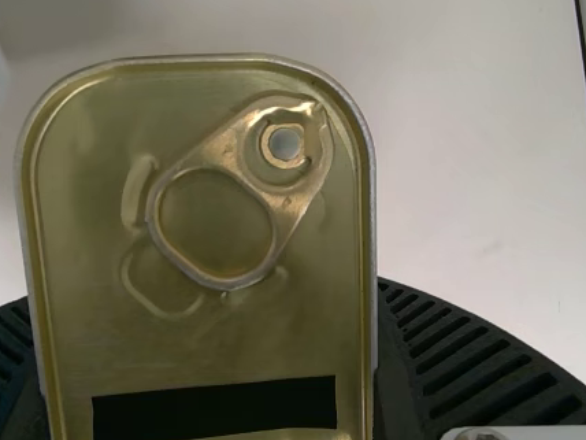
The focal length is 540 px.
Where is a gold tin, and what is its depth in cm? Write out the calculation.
Position in the image: (196, 189)
Edge pixels: (34, 324), (373, 319)
Size in the image = √((373 − 34)² + (324 − 319)²) = 339 px
Actual size ≈ 5.2 cm
Distance = focal length × actual size ÷ size in the image = 540 × 5.2 ÷ 339 = 8.3 cm
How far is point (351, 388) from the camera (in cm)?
8.7
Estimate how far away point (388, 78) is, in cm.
17.8
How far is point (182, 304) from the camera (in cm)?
8.2
